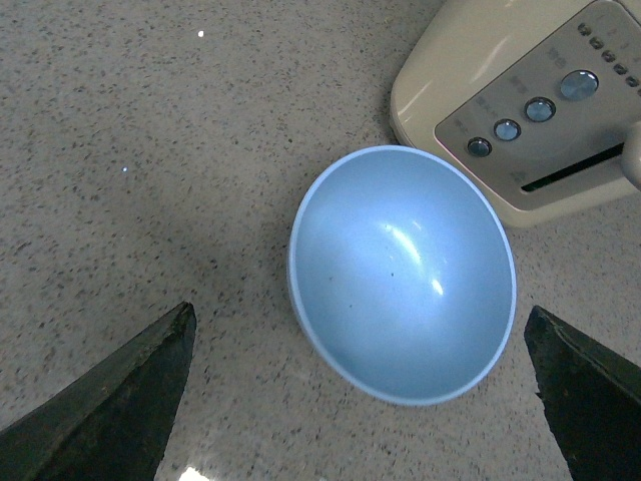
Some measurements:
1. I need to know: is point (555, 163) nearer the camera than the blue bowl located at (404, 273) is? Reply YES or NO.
YES
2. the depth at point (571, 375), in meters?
approximately 0.084 m
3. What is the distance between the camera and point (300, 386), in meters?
approximately 0.223 m
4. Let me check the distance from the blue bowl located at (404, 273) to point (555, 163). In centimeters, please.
approximately 10.7 cm
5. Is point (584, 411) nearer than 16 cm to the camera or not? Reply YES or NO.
YES
